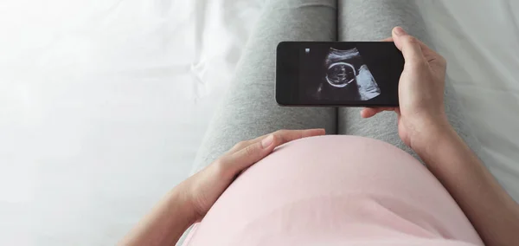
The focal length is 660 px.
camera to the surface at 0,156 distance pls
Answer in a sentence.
Seen from the camera, the surface at 0,156 lies at a depth of 0.916 meters.
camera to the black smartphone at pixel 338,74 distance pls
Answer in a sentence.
Seen from the camera, the black smartphone at pixel 338,74 lies at a depth of 0.731 meters.
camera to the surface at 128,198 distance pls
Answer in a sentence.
Seen from the camera, the surface at 128,198 lies at a depth of 0.865 meters.
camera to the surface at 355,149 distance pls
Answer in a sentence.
Seen from the camera, the surface at 355,149 lies at a depth of 0.608 meters.
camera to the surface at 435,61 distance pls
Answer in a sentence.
Seen from the camera, the surface at 435,61 lies at a depth of 0.740 meters.
